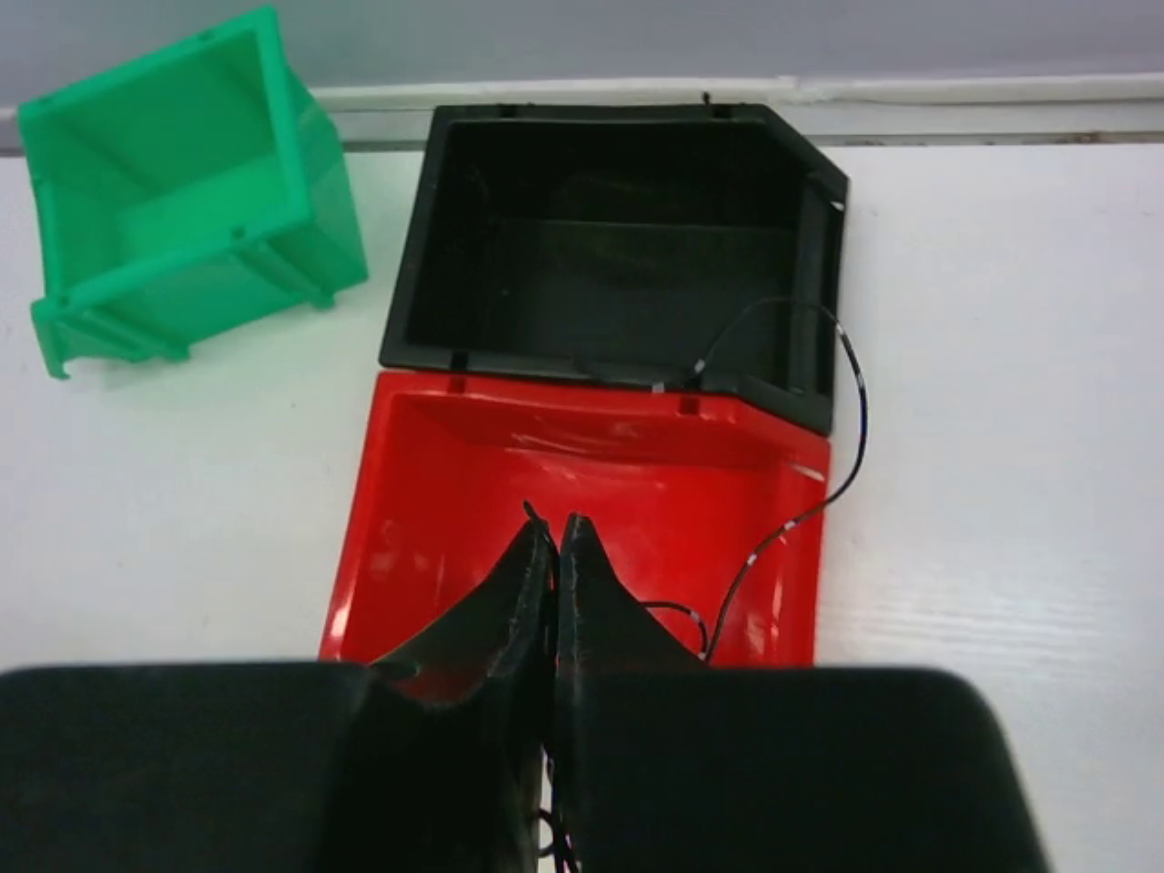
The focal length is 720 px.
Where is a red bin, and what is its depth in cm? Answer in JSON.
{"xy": [619, 482], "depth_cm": 33.1}
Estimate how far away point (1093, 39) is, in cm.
33.0
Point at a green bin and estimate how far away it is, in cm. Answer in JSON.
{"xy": [166, 182], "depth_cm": 41.1}
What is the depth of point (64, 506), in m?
0.386
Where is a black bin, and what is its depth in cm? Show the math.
Location: (419, 237)
Endpoints: (413, 211), (837, 276)
Apparent size = sqrt((837 - 413)^2 + (276 - 211)^2) = 429 px
Physical size: about 17.9 cm
Depth = focal length * physical size / apparent size = 720 * 17.9 / 429 = 30.0 cm
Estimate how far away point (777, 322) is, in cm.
33.6
